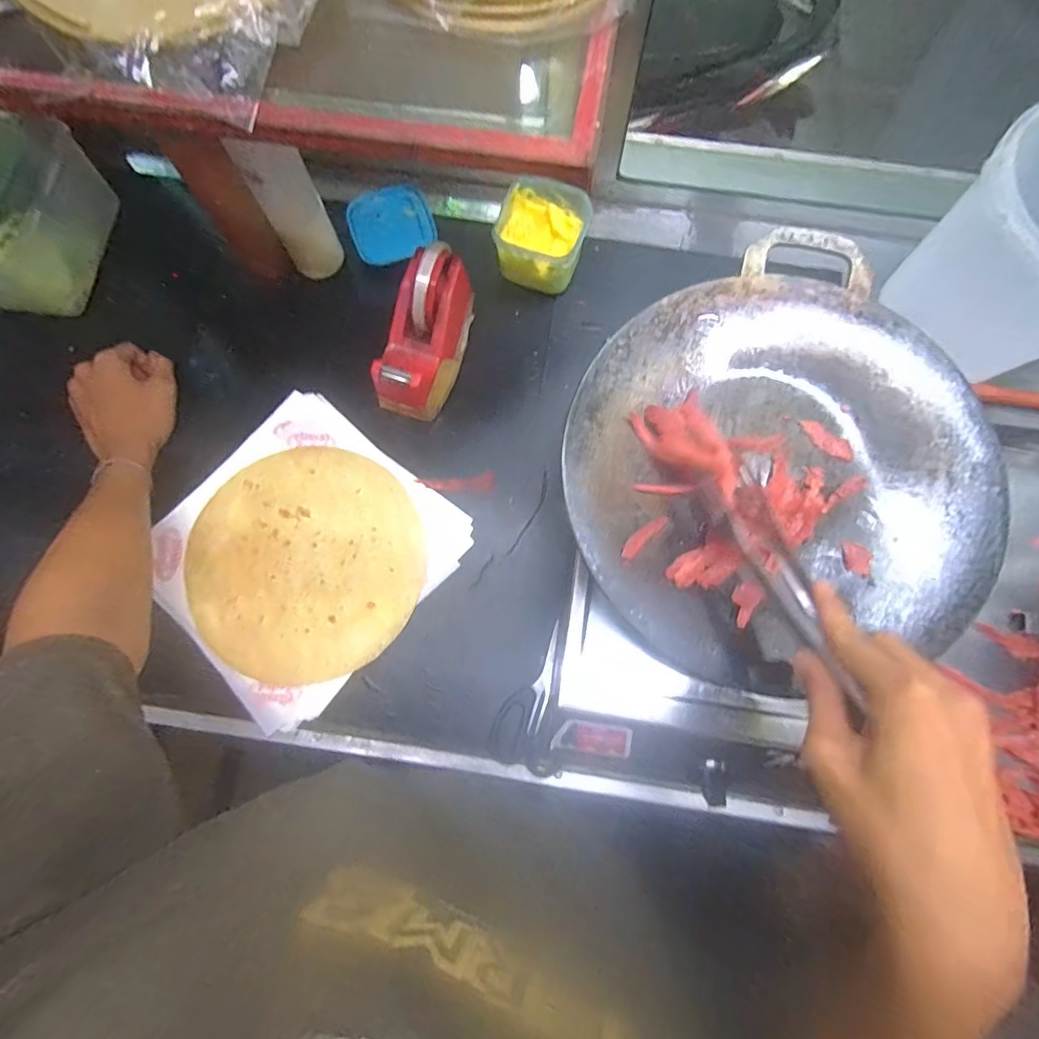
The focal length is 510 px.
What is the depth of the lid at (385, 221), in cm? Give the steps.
Opposite edges: (350, 238), (430, 209)
Physical size ≈ 10.8 cm
Apparent size = √((430 - 350)² + (238 - 209)²) = 85 px
Distance from the camera = focal length × physical size / apparent size = 510 × 10.8 / 85 = 64.8 cm
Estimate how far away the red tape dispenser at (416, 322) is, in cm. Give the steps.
Opposite edges: (447, 245), (388, 410)
Physical size ≈ 18.8 cm
Apparent size = √((447 - 388)² + (410 - 245)²) = 175 px
Distance from the camera = focal length × physical size / apparent size = 510 × 18.8 / 175 = 54.8 cm
